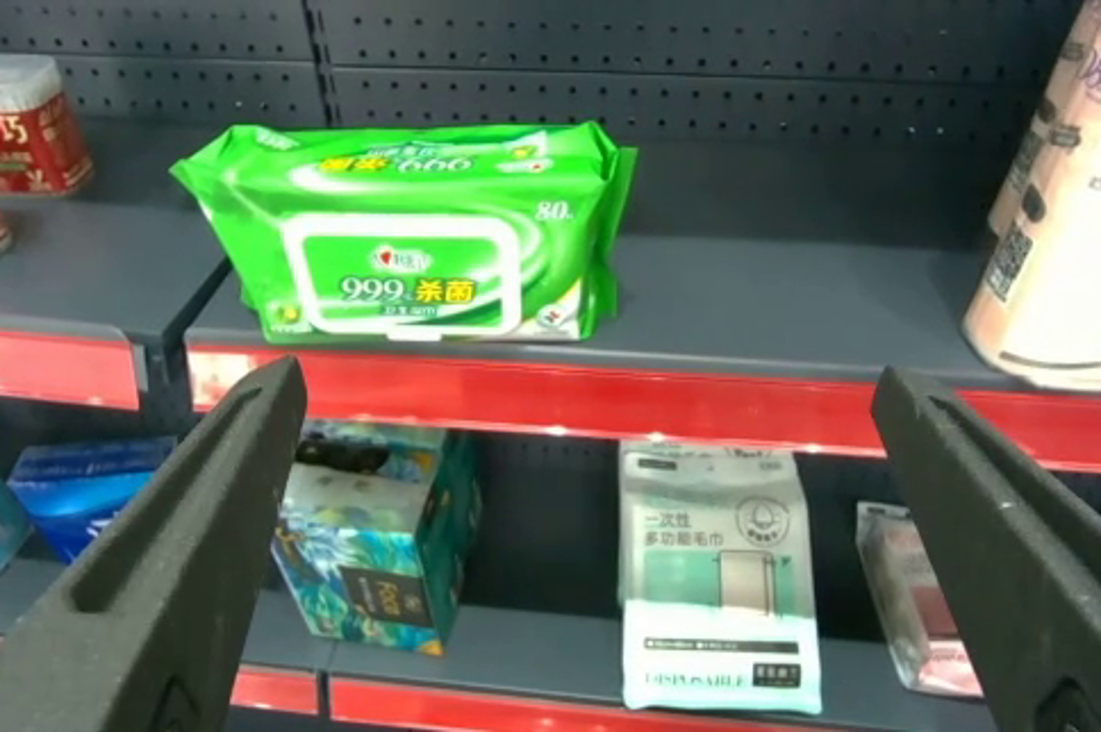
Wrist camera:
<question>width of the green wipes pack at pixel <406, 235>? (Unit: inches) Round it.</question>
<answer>Approx. 4 in</answer>
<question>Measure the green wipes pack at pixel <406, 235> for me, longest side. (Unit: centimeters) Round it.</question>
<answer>Approx. 19 cm</answer>
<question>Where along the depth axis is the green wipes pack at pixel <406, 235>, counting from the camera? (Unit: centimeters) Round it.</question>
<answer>Approx. 35 cm</answer>
